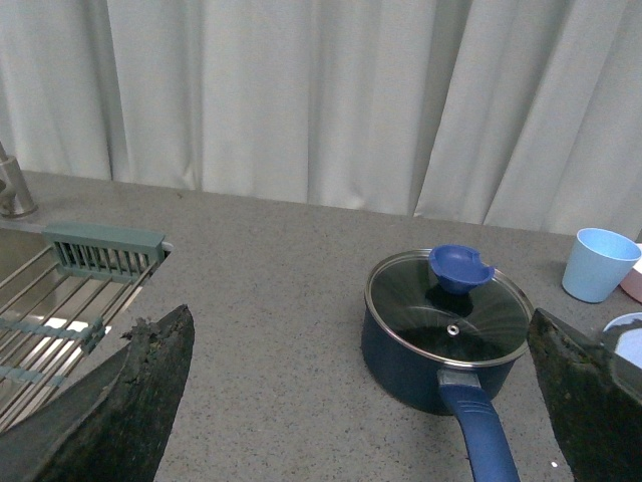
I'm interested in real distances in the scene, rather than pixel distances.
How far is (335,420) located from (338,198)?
439mm

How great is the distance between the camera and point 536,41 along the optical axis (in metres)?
0.561

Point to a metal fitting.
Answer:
(11, 186)

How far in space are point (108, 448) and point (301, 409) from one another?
34.4cm

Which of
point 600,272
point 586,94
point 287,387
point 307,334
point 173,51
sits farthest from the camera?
point 173,51

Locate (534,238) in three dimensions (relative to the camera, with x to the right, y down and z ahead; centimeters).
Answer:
(37.0, -1.5, 68.9)

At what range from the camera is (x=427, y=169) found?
0.669 metres

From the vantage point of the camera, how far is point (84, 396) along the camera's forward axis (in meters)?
0.067

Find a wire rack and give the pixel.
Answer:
[51,312]

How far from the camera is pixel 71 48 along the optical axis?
64.5 cm

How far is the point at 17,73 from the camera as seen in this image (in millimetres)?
682

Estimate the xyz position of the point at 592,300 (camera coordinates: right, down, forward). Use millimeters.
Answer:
(378, 74, 552)

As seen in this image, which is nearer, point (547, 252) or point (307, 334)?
point (307, 334)

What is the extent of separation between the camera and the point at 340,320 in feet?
1.614

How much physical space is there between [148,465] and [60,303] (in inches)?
24.41

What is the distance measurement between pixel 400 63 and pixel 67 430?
0.621 m

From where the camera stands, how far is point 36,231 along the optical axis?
650 millimetres

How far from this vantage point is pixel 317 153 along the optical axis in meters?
0.699

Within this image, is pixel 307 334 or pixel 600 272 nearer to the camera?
pixel 307 334
